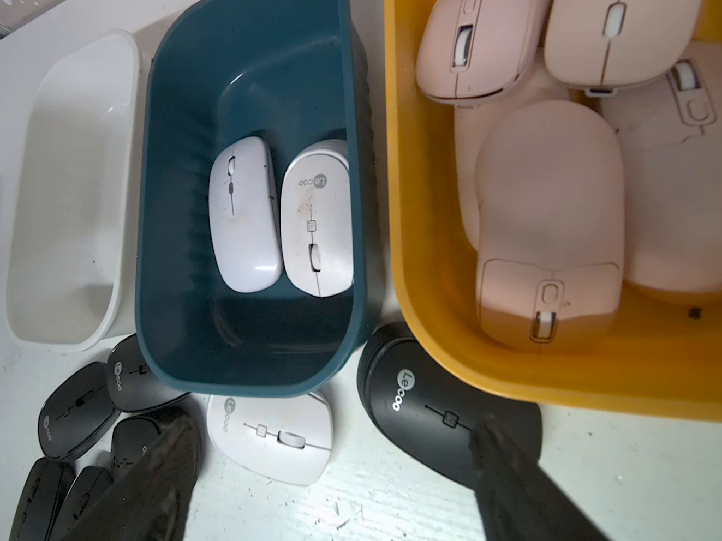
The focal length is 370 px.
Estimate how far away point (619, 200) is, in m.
0.151
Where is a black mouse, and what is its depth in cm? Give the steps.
Position in the image: (77, 415)
Edges: (55, 389), (100, 437)
Apparent size = √((100 − 55)² + (437 − 389)²) = 66 px
Physical size ≈ 6.0 cm
Distance = focal length × physical size / apparent size = 370 × 6.0 / 66 = 33.6 cm
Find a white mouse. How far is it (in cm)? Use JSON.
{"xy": [273, 435], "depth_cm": 22.7}
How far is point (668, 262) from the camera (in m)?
0.156
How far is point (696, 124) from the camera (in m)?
0.149
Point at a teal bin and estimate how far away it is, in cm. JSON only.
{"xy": [258, 65], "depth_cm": 30.5}
